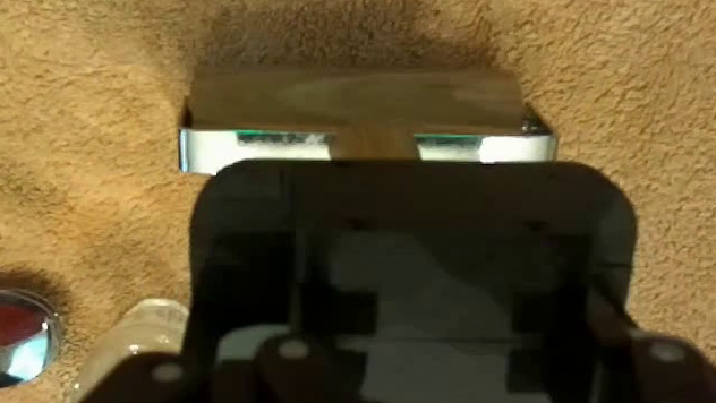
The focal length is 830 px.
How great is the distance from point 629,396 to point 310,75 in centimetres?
20.3

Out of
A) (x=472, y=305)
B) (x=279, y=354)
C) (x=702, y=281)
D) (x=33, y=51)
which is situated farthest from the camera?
(x=702, y=281)

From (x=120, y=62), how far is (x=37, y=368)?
0.127 meters

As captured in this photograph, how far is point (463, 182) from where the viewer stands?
0.168m

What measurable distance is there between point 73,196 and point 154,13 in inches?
3.21

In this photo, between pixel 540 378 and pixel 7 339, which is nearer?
pixel 540 378

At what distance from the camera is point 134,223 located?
334 mm

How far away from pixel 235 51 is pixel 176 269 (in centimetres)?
9.4

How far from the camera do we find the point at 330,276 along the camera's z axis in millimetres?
150

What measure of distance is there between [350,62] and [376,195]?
17.2 centimetres

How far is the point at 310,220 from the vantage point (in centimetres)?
15.2

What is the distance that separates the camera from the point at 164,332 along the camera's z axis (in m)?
0.340

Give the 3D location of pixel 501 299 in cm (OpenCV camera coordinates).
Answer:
(2.6, 1.8, 15.4)

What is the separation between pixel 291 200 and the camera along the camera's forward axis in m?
0.160

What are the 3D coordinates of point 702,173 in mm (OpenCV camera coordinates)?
(137, -11, 349)

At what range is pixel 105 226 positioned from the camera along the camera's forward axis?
1.093 ft

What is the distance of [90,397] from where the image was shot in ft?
0.353

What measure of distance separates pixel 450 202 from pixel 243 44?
180 mm

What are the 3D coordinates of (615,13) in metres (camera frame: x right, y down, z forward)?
(0.096, -0.071, 0.328)

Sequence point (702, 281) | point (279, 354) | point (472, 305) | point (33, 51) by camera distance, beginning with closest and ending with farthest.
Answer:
point (279, 354)
point (472, 305)
point (33, 51)
point (702, 281)

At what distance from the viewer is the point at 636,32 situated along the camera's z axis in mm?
331

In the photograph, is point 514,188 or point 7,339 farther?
point 7,339
